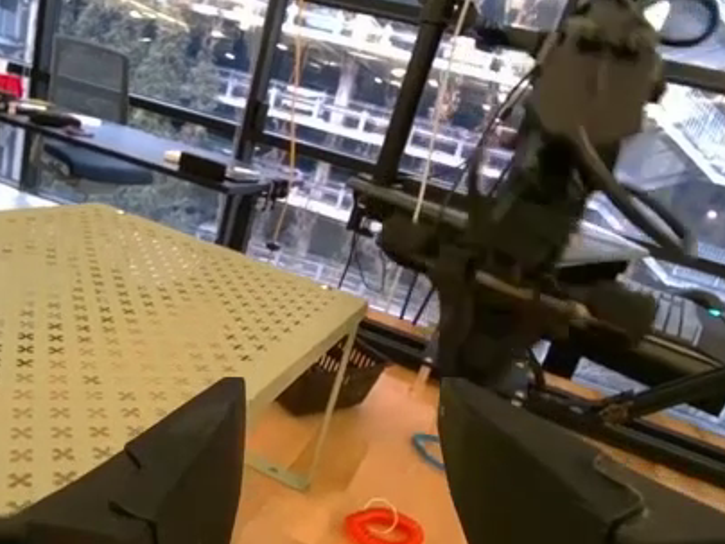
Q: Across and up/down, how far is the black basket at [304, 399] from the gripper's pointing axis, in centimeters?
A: right: 0.4 cm, down: 21.2 cm
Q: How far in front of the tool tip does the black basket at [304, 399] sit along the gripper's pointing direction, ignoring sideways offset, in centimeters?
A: 38.1 cm
